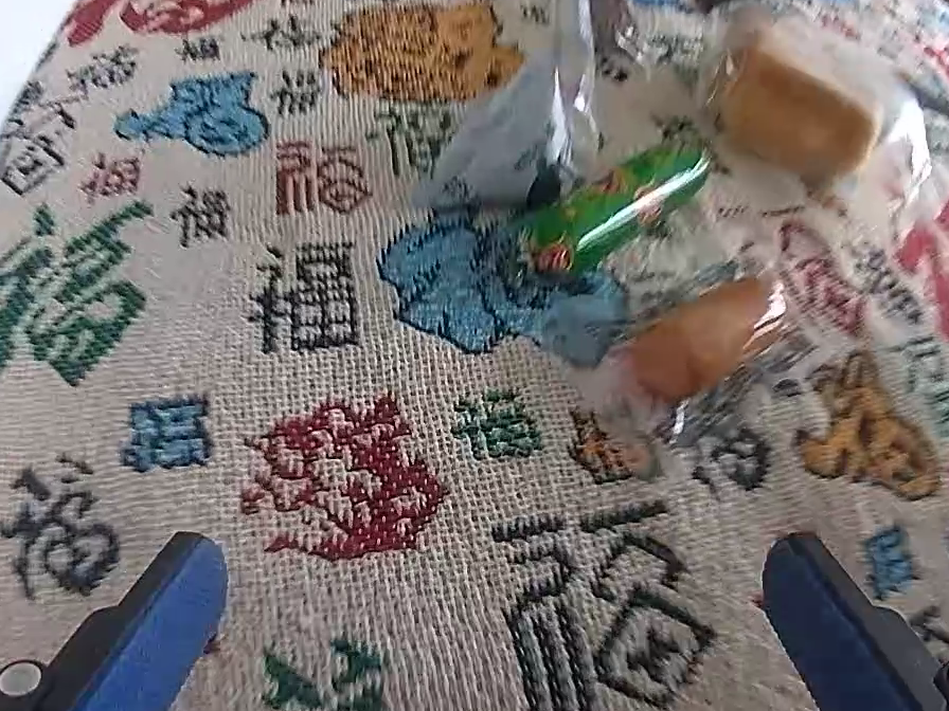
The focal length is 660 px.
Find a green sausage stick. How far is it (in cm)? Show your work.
Pixel: (606, 213)
Edges: (603, 176), (635, 237)
Size in pixels = sqrt((635 - 603)**2 + (237 - 176)**2) = 69 px
True size ~ 2.2 cm
Distance from the camera = focal length * true size / size in pixels = 660 * 2.2 / 69 = 21.0 cm
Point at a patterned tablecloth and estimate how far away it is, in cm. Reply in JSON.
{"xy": [376, 682], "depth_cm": 12.8}
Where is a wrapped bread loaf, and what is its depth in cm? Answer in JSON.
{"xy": [801, 107], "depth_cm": 23.5}
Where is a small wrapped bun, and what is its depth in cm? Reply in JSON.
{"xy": [706, 339], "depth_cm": 17.3}
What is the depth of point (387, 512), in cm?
15.1
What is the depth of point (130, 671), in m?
0.072
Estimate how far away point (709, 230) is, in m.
0.226
